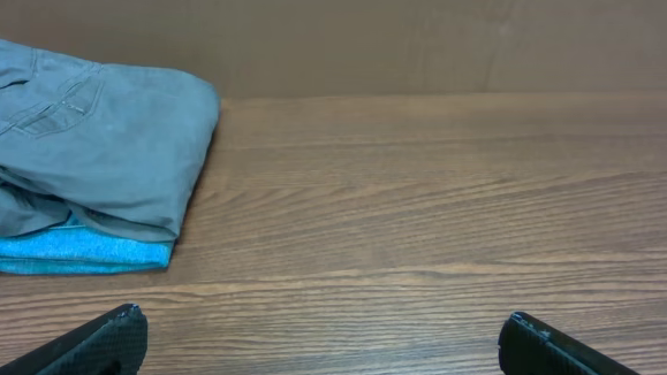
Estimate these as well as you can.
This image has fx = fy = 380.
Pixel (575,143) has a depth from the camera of 510 millimetres.
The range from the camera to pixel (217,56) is 547 millimetres.
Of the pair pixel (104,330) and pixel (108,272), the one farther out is pixel (108,272).
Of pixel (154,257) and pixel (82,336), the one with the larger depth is pixel (154,257).
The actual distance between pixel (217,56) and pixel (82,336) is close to 538 millimetres.
